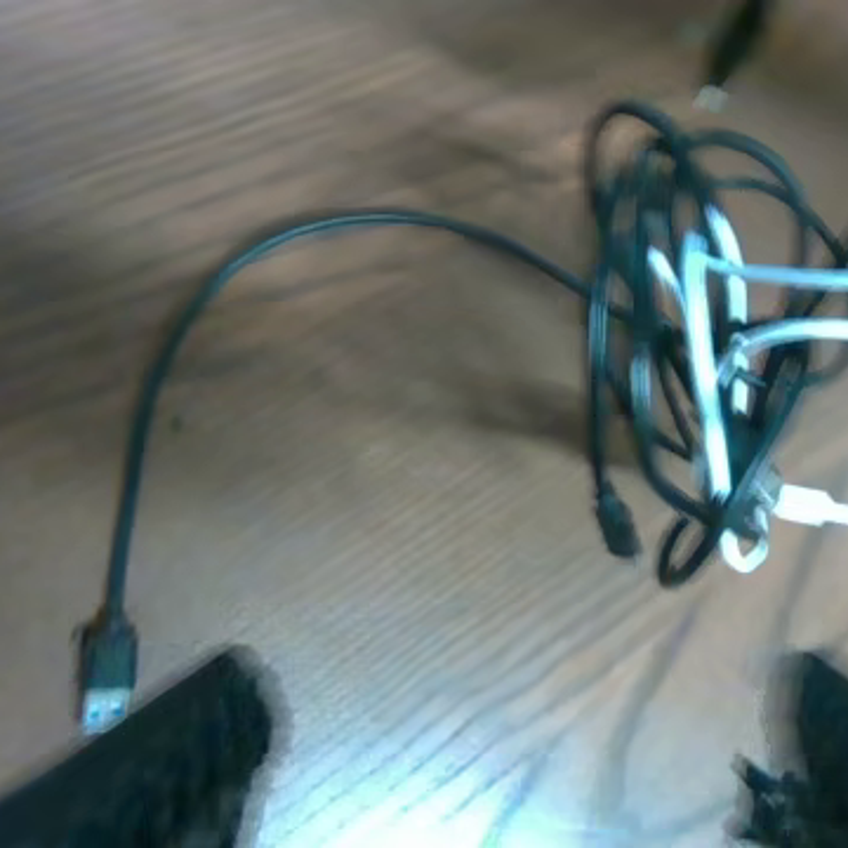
Query: How much more must the gripper move forward for its fingers to be level with the black plug at pixel (109, 639) in cm? Number only.
Result: 11.6
Query: side-to-side offset of the black plug at pixel (109, 639) from fingertips
In cm, please. Number only. Use signs: + is right.
Result: -13.2
